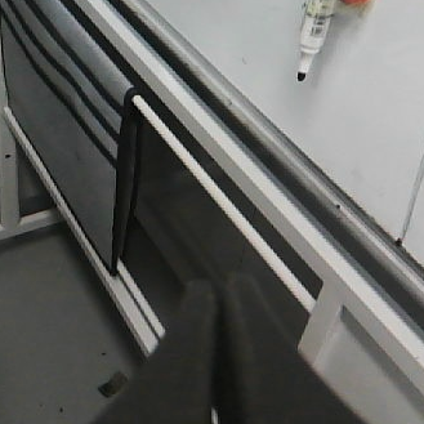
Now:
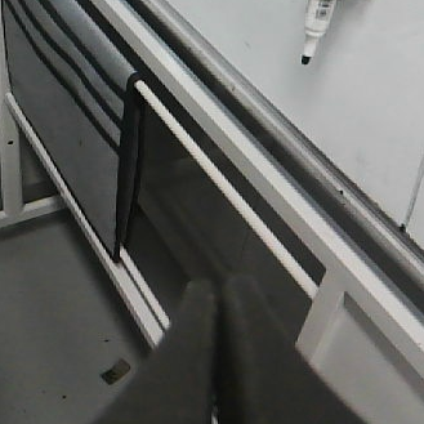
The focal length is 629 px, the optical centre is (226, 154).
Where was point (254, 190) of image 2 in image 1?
[251, 203]
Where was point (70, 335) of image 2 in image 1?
[67, 349]
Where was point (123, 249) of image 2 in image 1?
[120, 262]
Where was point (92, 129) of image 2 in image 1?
[89, 143]
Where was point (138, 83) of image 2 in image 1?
[135, 97]
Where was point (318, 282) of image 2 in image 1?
[316, 296]
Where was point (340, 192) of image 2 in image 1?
[337, 206]
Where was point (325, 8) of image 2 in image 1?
[320, 26]
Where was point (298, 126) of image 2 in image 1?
[294, 141]
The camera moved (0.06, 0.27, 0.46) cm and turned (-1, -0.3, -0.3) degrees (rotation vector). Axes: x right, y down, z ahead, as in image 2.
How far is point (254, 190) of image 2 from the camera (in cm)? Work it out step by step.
In image 1: (251, 203)
Lens distortion: small
Corrected for the turn = (251, 203) rotated by (1, 0.3, 0.3) degrees = (254, 192)
Parallax in y = 192 - 190 = 2 px, too small to triangulate
Depth by eye ~ 50.3 cm
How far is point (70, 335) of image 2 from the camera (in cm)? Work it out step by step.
In image 1: (67, 349)
Lens distortion: small
Corrected for the turn = (67, 349) rotated by (1, 0.3, 0.3) degrees = (70, 336)
Parallax in y = 336 - 335 = 1 px, too small to triangulate
Depth by eye ~ 115.8 cm
